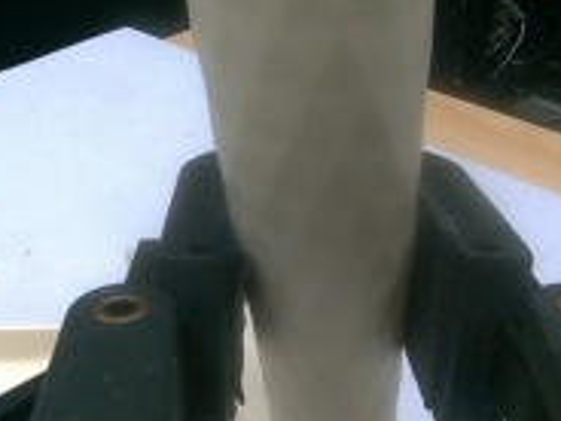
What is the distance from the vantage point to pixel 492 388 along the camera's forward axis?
81mm

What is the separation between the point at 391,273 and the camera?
0.277ft

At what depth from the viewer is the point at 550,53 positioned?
6.044ft

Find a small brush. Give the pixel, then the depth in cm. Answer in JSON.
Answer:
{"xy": [309, 96], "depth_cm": 6.6}

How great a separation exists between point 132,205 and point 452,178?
25.0cm

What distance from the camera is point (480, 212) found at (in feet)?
0.280

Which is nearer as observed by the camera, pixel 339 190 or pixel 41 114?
pixel 339 190

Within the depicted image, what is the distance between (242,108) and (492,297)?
0.036 meters

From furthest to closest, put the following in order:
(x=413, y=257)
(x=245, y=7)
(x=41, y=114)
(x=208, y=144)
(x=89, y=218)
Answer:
(x=41, y=114) → (x=208, y=144) → (x=89, y=218) → (x=413, y=257) → (x=245, y=7)

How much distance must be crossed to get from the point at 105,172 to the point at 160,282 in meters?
0.284

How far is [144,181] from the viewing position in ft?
1.122

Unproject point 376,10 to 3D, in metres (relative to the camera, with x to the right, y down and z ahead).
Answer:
(0.009, -0.019, 0.061)

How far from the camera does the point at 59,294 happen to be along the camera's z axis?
274mm

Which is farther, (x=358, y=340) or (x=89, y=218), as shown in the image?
(x=89, y=218)

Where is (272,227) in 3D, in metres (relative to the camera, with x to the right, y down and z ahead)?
(-0.001, 0.002, 0.078)

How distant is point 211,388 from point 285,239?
0.021 m

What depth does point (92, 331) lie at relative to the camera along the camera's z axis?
67mm

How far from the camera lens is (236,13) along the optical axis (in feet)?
0.206
